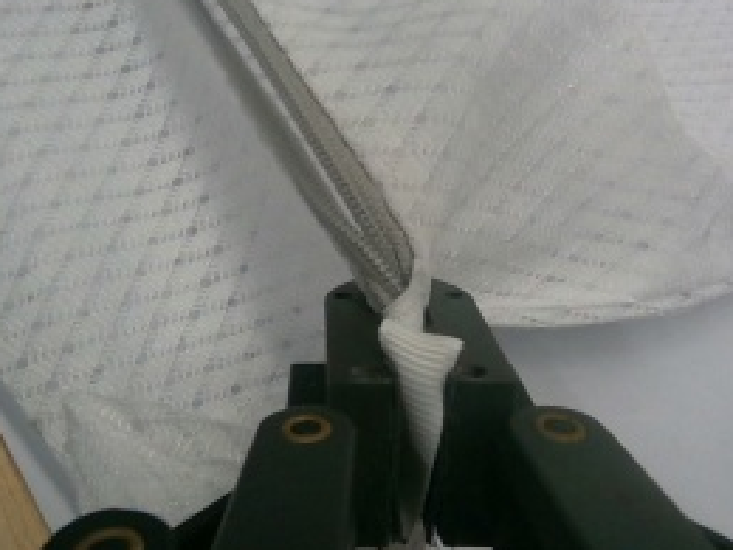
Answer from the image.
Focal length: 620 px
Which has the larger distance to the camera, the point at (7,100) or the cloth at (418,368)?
The point at (7,100).

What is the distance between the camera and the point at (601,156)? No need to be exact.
About 16 cm.

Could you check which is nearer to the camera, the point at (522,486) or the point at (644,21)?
The point at (522,486).

